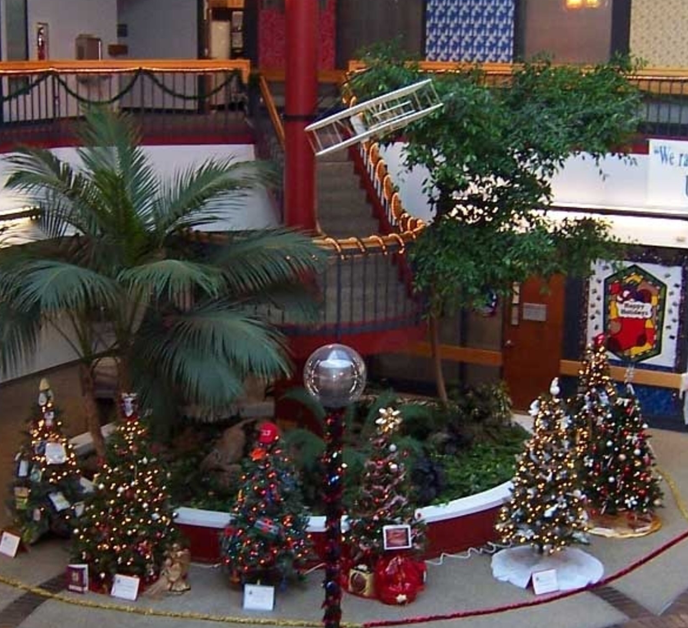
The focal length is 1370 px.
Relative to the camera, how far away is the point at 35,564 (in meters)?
12.3

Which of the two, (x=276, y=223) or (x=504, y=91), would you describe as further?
(x=276, y=223)

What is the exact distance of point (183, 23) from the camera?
2295cm

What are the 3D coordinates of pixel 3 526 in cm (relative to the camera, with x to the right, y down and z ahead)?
(-332, 206, 1328)

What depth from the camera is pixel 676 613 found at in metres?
11.5

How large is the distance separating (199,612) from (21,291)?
306 centimetres

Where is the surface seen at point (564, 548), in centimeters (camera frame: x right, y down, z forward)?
(196, 209, 1223)

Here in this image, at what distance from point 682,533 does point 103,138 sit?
6.69m

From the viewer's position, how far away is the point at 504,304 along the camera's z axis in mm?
17592

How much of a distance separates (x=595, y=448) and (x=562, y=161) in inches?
110

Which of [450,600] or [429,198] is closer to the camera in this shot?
[450,600]

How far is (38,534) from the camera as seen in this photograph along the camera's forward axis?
12.4 meters

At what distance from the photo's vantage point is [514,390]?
57.8 feet

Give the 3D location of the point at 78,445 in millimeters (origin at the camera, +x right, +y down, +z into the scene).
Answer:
(-2717, 1348, 13980)

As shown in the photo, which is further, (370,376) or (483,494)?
(370,376)

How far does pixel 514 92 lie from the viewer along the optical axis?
1343 centimetres

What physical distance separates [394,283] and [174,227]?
3.07 meters

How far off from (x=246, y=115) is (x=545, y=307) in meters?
4.49

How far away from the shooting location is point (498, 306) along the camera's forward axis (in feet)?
58.0

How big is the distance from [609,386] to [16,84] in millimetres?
8587

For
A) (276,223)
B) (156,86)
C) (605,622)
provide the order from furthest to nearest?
(156,86) > (276,223) > (605,622)

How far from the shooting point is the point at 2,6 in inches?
786

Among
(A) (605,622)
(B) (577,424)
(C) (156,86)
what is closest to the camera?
(A) (605,622)
